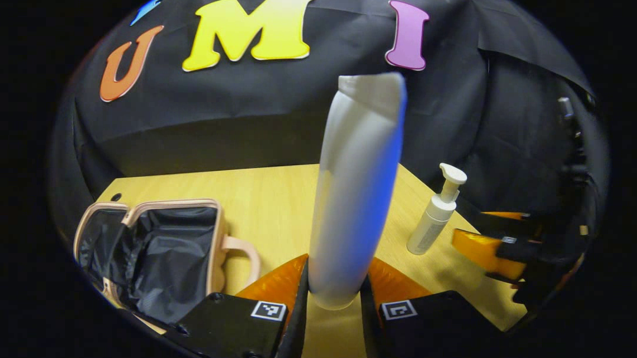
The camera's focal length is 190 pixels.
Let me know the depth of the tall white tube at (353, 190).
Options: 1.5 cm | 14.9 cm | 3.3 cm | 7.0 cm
7.0 cm
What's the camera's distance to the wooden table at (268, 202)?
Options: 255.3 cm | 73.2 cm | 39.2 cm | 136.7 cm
39.2 cm
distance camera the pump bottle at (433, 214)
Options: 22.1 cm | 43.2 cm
22.1 cm
